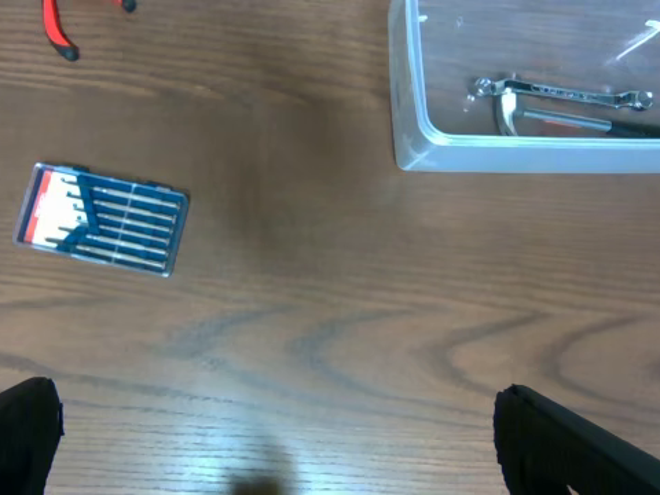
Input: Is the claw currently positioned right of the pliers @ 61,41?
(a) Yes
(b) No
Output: a
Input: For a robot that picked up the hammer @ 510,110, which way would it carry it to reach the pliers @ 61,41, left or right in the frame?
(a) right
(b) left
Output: b
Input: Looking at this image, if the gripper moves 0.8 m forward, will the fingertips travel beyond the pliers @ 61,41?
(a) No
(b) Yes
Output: b
